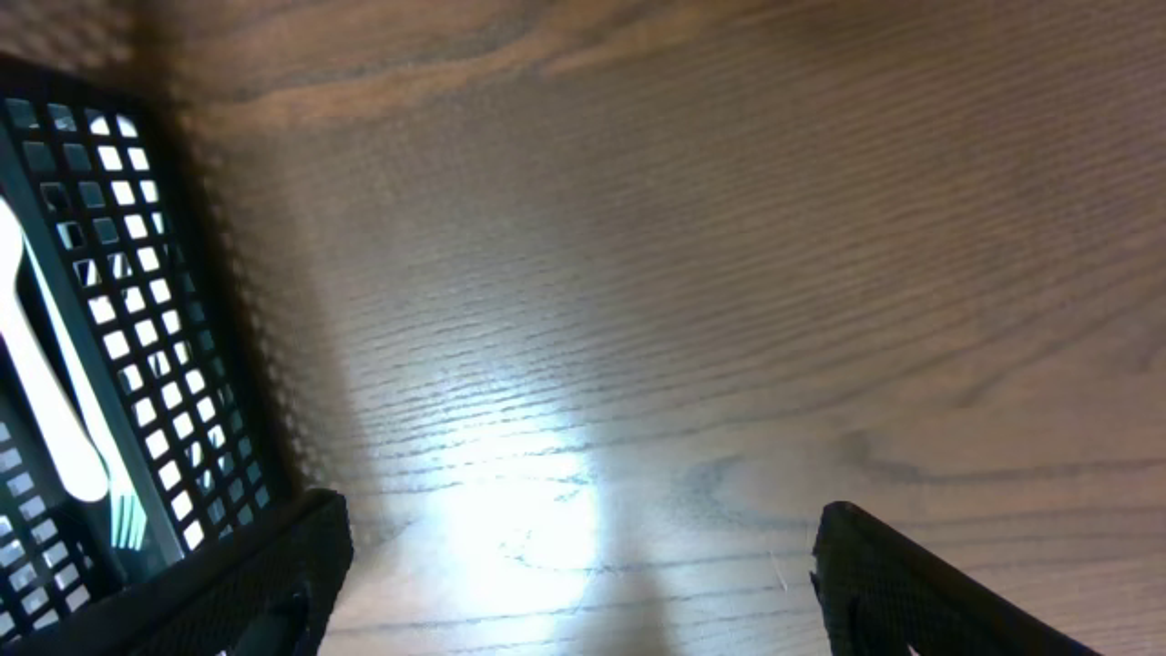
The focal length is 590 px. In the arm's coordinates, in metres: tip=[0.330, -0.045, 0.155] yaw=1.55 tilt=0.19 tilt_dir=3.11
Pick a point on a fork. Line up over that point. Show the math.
Fork: at (122, 509)
Going straight down, the gripper lands at: (579, 316)
Gap right in the image ≈ -0.215 m
Gap up in the image ≈ -0.092 m
Image right, in the arm's axes = (cos(yaw), sin(yaw)) = (cos(1.55), sin(1.55)) = (0.021, 1.000)
Image up, in the arm's axes = (-sin(yaw), cos(yaw)) = (-1.000, 0.021)
Move = gap right * image right + gap up * image up = -0.215 * (0.021, 1.000) + (-0.092) * (-1.000, 0.021) = (0.087, -0.217) m
Target = tip + move = (0.330, -0.045) + (0.087, -0.217) = (0.417, -0.262) m
Length of the move = sqrt(0.087^2 + (-0.217)^2) = 0.234 m
Lined up to begin with (within 0.02 m)? 0.234 >= 0.02, so no
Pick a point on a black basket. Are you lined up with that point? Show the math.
Black basket: at (95, 192)
Going straight down, the gripper lands at: (579, 316)
Gap right in the image ≈ -0.160 m
Gap up in the image ≈ 0.055 m
Image right, in the arm's axes = (cos(yaw), sin(yaw)) = (cos(1.55), sin(1.55)) = (0.021, 1.000)
Image up, in the arm's axes = (-sin(yaw), cos(yaw)) = (-1.000, 0.021)
Move = gap right * image right + gap up * image up = -0.160 * (0.021, 1.000) + 0.055 * (-1.000, 0.021) = (-0.058, -0.159) m
Target = tip + move = (0.330, -0.045) + (-0.058, -0.159) = (0.272, -0.204) m
Length of the move = sqrt((-0.058)^2 + (-0.159)^2) = 0.169 m
Lined up (within 0.02 m)? 0.169 >= 0.02, so no
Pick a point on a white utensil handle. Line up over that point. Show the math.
White utensil handle: at (70, 449)
Going straight down, the gripper lands at: (579, 316)
Gap right in the image ≈ -0.232 m
Gap up in the image ≈ -0.061 m
Image right, in the arm's axes = (cos(yaw), sin(yaw)) = (cos(1.55), sin(1.55)) = (0.021, 1.000)
Image up, in the arm's axes = (-sin(yaw), cos(yaw)) = (-1.000, 0.021)
Move = gap right * image right + gap up * image up = -0.232 * (0.021, 1.000) + (-0.061) * (-1.000, 0.021) = (0.056, -0.233) m
Target = tip + move = (0.330, -0.045) + (0.056, -0.233) = (0.386, -0.278) m
Length of the move = sqrt(0.056^2 + (-0.233)^2) = 0.240 m
Lined up to begin with (within 0.02 m)? 0.240 >= 0.02, so no
